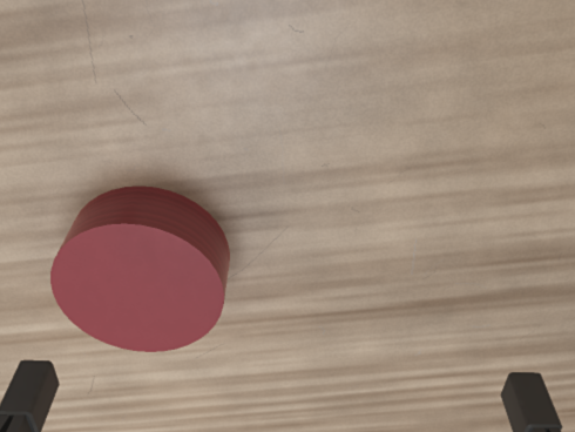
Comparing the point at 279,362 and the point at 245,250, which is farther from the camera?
the point at 279,362

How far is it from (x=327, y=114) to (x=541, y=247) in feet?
0.301

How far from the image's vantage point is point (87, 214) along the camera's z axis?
0.621 ft

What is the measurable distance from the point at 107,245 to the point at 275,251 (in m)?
0.059

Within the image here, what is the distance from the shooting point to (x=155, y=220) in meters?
0.181

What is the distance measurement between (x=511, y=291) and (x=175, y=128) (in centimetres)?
13.5

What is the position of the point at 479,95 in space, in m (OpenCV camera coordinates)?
(0.057, -0.036, 0.175)

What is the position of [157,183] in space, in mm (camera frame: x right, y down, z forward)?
(-43, -11, 194)

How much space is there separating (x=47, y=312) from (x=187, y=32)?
0.418 feet

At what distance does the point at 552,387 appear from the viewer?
0.251 meters

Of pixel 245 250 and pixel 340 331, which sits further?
pixel 340 331

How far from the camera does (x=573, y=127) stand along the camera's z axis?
0.593 feet

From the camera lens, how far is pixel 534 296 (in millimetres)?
221

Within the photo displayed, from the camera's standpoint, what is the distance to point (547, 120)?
18.0 centimetres

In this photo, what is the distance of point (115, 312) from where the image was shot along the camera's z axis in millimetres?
199

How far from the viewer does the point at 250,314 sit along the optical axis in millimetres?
228
